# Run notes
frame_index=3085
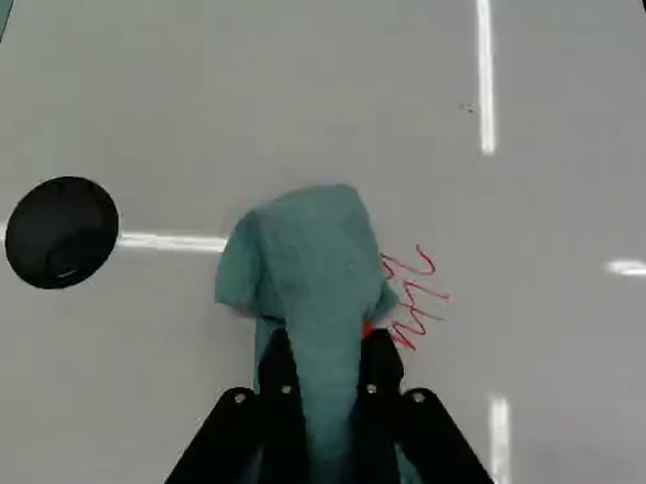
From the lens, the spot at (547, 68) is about 0.26 meters away.
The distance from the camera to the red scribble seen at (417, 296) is 0.21 meters.
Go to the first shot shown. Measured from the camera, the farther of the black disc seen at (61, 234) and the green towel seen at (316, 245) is the black disc.
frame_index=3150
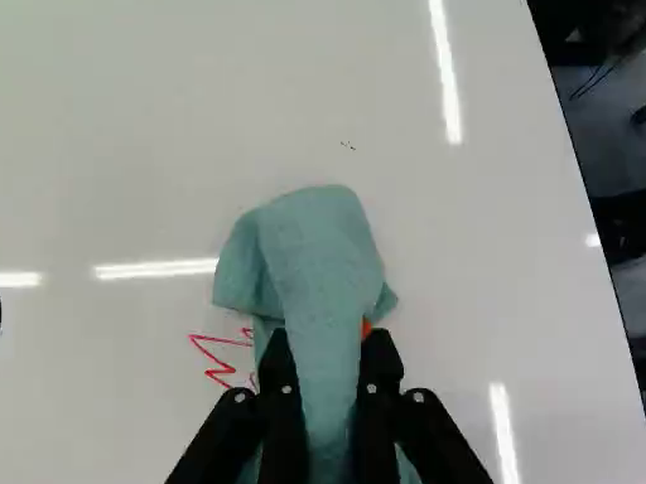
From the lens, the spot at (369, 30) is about 0.28 meters away.
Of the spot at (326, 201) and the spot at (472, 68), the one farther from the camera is the spot at (472, 68).
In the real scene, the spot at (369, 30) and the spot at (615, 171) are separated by 1.32 meters, point to point.
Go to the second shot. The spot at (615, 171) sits 1.10 meters from the camera.
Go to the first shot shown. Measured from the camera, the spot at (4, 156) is 0.23 meters away.
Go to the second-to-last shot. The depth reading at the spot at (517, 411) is 0.19 meters.
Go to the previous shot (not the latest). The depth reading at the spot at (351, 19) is 0.27 meters.
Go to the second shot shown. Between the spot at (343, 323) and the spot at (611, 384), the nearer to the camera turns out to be the spot at (343, 323).
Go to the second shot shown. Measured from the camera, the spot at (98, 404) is 0.18 meters away.
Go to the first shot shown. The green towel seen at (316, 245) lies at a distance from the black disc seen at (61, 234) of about 0.18 meters.
